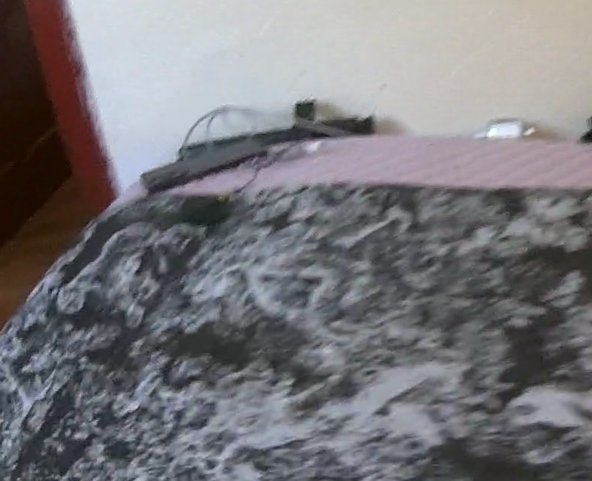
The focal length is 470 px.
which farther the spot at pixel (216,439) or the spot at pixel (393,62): the spot at pixel (393,62)
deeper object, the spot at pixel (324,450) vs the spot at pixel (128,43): the spot at pixel (128,43)
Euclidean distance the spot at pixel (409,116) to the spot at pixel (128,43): 505 mm
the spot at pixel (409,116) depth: 746 mm
